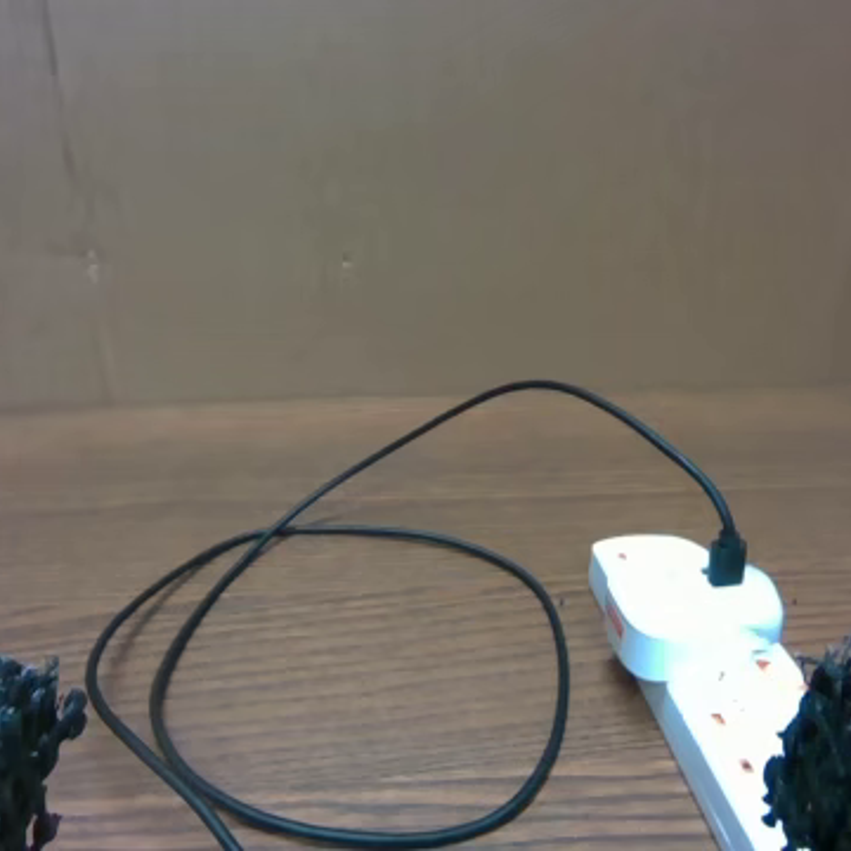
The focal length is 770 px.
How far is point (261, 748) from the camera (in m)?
0.315
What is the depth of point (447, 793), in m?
0.297
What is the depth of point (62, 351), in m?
0.600
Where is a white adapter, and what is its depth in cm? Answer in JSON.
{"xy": [691, 629], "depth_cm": 30.6}
